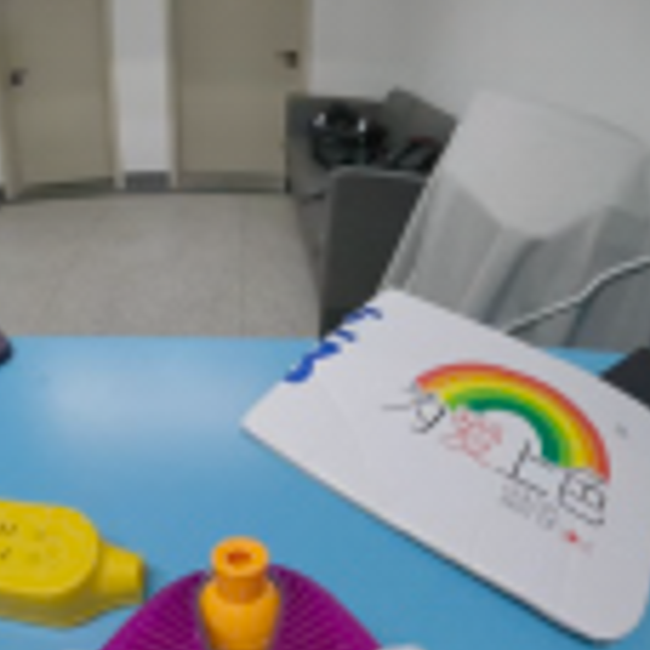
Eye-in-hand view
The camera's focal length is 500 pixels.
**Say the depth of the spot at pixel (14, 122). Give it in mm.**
2878

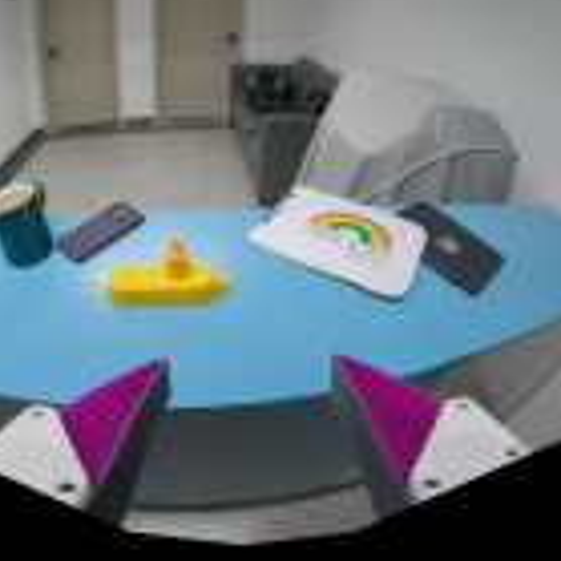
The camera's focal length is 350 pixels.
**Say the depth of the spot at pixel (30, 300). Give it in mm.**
441

